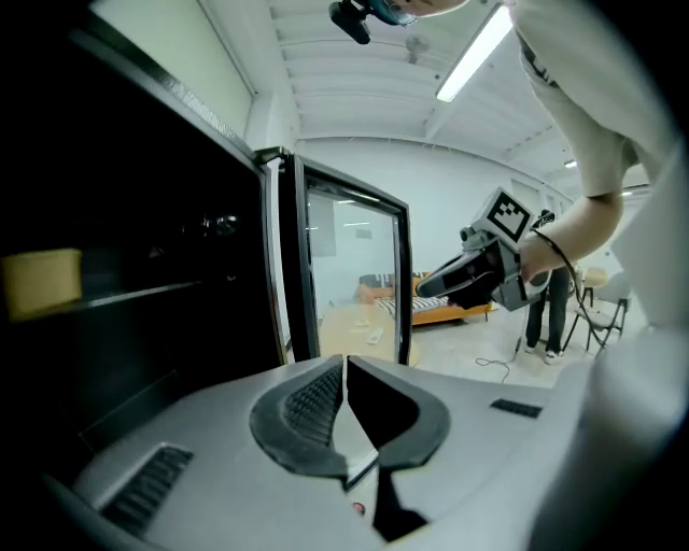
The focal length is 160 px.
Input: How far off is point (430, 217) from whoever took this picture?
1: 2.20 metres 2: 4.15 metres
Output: 1
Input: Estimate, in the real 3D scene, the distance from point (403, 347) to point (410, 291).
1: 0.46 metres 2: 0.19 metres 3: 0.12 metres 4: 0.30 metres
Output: 2
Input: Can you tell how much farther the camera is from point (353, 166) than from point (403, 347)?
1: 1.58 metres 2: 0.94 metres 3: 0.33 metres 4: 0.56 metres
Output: 1
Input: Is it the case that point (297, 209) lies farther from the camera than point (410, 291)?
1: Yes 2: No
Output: 2
